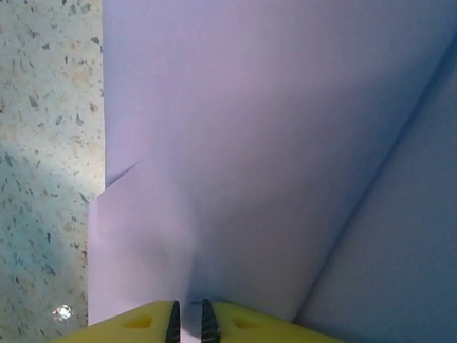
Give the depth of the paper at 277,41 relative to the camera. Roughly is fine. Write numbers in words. three inches
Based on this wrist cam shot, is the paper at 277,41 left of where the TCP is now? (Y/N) N
